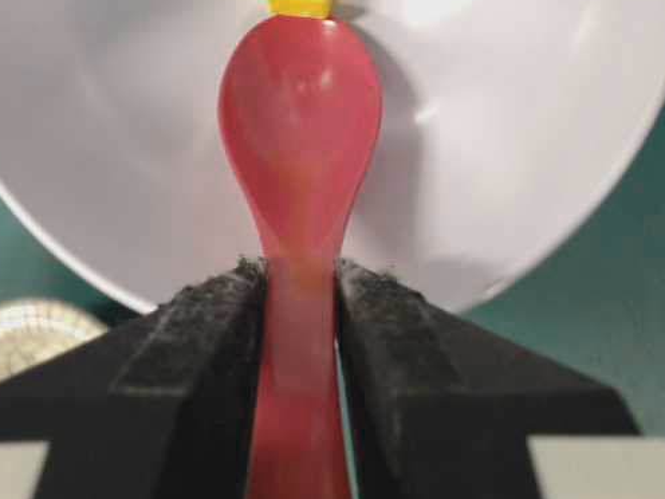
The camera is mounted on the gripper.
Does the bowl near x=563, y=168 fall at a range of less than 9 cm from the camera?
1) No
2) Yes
1)
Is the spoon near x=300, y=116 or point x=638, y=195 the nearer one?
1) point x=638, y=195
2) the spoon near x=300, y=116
2)
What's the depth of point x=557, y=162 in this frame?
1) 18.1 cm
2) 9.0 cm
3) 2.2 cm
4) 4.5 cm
1)
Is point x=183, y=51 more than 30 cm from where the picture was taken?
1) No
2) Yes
1)
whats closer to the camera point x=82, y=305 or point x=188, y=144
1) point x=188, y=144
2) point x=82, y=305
1)
